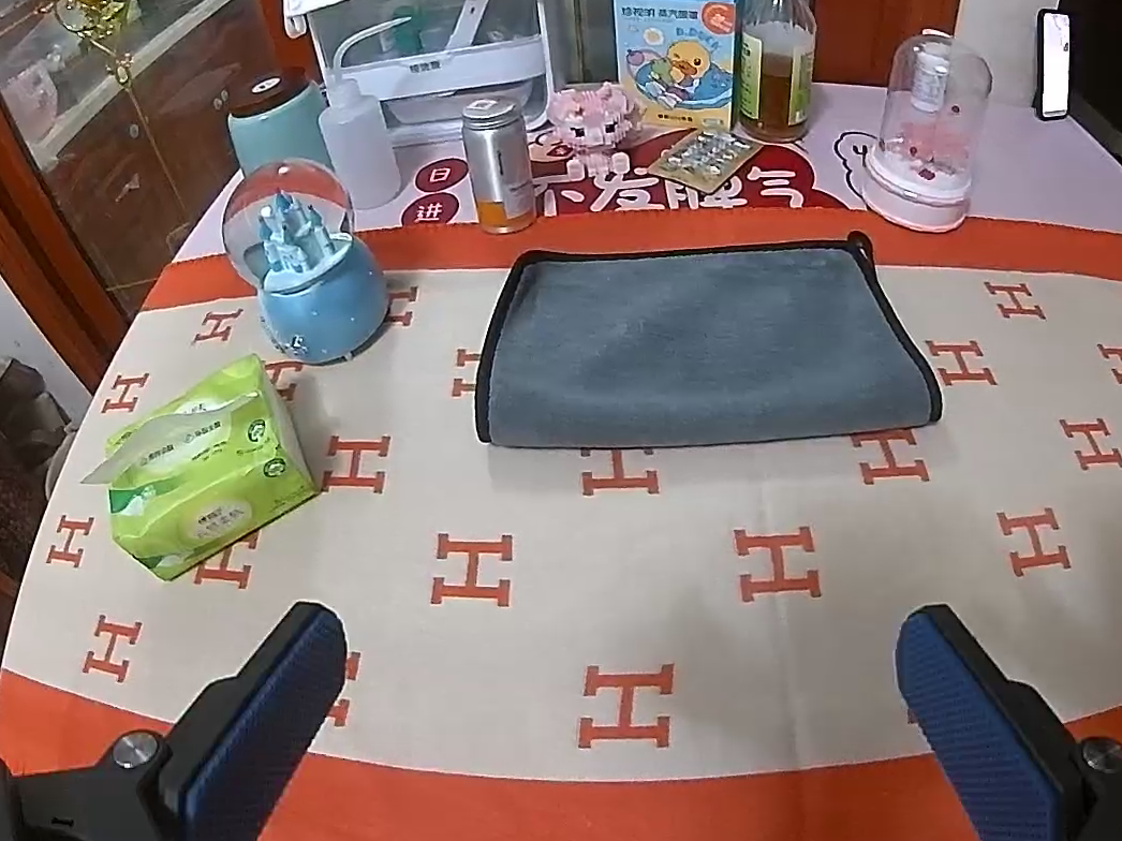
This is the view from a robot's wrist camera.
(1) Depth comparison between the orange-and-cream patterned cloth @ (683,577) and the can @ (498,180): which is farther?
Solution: The can
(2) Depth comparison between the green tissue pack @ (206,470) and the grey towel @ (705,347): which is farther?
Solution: The grey towel
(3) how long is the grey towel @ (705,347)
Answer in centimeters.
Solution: Approximately 29.4 centimeters
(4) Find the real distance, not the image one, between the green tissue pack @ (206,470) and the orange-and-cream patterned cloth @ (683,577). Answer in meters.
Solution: Approximately 0.290 meters
